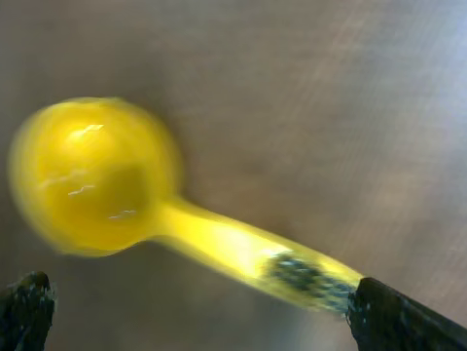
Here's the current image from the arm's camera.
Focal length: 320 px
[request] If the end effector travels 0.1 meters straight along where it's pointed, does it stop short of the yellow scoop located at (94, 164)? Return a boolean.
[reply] false
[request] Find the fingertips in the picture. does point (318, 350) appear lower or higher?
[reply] lower
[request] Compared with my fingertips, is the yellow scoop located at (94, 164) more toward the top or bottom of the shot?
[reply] top
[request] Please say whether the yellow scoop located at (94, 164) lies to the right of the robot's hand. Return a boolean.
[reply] false
